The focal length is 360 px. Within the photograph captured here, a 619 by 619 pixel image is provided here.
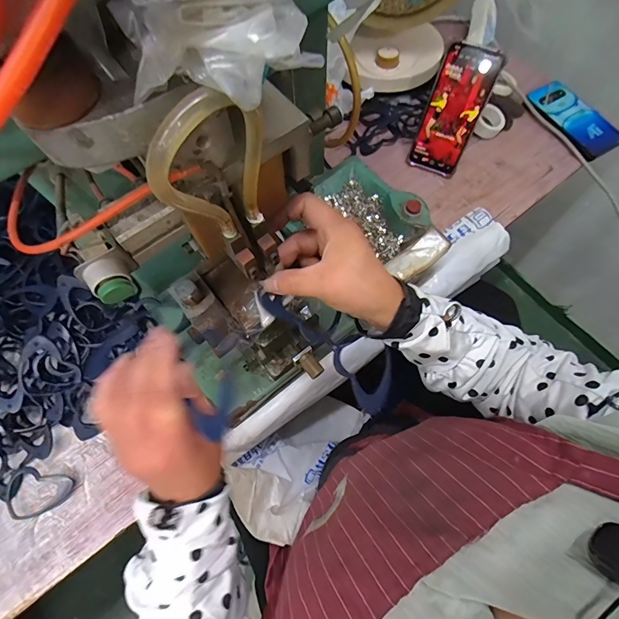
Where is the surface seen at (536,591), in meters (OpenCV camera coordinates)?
(0.114, 0.141, 0.179)

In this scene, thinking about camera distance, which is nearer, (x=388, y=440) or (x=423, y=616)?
(x=423, y=616)

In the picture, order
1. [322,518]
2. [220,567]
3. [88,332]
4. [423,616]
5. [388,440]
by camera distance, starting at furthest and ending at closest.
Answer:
1. [88,332]
2. [388,440]
3. [322,518]
4. [220,567]
5. [423,616]

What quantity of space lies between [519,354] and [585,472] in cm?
12.0

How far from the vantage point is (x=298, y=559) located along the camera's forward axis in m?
0.274

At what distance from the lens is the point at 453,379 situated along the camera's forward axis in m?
0.333

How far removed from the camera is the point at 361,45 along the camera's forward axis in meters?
0.591

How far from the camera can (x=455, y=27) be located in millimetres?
700

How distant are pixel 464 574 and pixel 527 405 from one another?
0.169 meters

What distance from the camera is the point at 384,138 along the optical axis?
0.622 meters

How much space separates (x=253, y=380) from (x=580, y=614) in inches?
13.06

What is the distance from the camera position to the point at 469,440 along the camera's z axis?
0.279 meters

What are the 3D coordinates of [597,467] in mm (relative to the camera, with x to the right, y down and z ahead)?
(173, 95, 214)

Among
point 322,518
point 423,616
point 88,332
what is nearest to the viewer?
point 423,616

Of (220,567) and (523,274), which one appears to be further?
(523,274)

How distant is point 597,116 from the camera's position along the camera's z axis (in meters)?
0.590

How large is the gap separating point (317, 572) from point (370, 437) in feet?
0.854

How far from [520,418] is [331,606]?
226 mm

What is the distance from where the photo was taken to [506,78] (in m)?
0.657

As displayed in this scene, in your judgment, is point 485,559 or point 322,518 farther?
point 322,518

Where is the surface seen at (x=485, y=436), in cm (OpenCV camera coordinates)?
(13.7, 9.9, 27.7)

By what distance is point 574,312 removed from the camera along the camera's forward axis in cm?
120.2

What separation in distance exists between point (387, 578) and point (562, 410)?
18.6 cm
